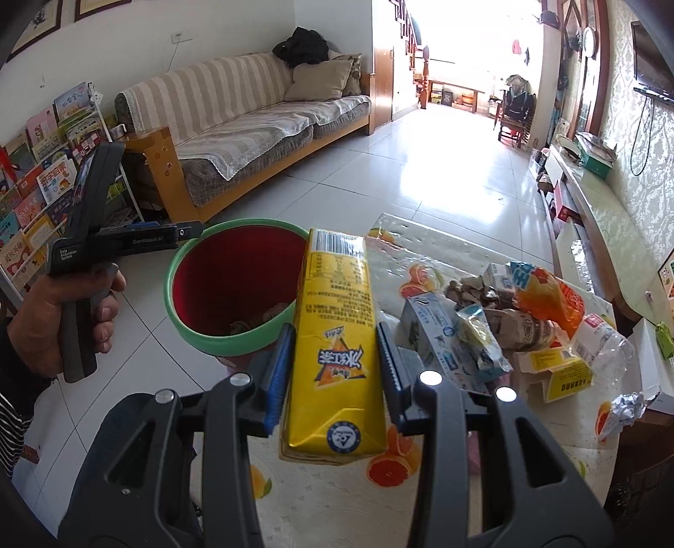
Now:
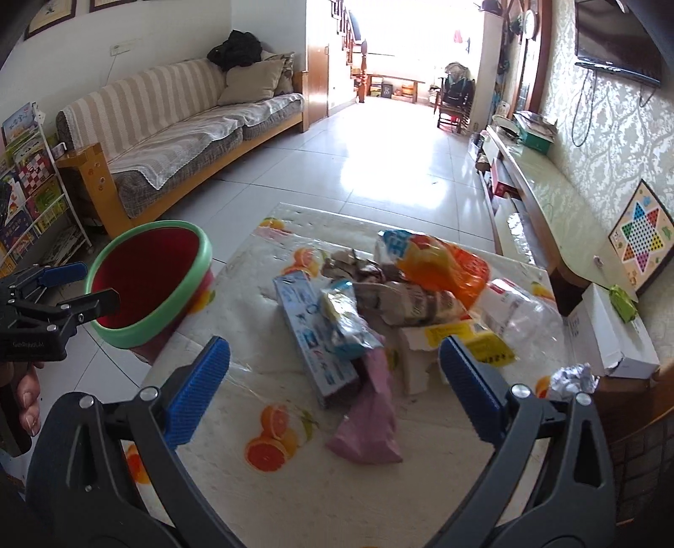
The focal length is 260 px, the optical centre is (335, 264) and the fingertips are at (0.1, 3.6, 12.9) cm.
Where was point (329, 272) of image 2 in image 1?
[453, 294]
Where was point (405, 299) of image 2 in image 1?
[520, 326]
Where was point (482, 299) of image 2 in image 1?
[578, 331]
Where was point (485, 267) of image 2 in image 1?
[581, 302]
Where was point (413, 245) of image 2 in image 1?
[533, 278]
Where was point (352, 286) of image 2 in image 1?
[483, 313]
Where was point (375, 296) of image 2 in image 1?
[498, 322]
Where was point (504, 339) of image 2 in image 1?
[591, 367]
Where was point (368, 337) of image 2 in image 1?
[504, 362]
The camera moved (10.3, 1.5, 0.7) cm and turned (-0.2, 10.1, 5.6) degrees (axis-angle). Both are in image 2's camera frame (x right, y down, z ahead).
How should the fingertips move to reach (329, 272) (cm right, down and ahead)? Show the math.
In image 1: (453, 294)
Lens distortion: too large to triangulate
Estimated depth ≈ 31.2 cm
Right of the camera = (x - centre x) × depth / focal length = (329 - 335) × 31.2 / 260 = -0.7 cm
Down from the camera = (y - centre y) × depth / focal length = (272 - 264) × 31.2 / 260 = 1.0 cm
Offset = (right, down, depth) - fingertips = (-0.7, 1.0, 31.2) - (0.1, 3.6, 12.9) = (-0.8, -2.6, 18.3) cm
Would closing now pinch that exact spot? no
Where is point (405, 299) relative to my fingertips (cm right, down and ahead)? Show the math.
In image 1: (520, 326)
Lens distortion: too large to triangulate
Estimated depth ≈ 27.2 cm
Right of the camera ≈ 7.7 cm
Down from the camera ≈ 3.9 cm
Offset = (right, down, depth) - fingertips = (7.7, 3.9, 27.2) - (0.1, 3.6, 12.9) = (7.6, 0.3, 14.3) cm
Would closing now pinch that exact spot? no
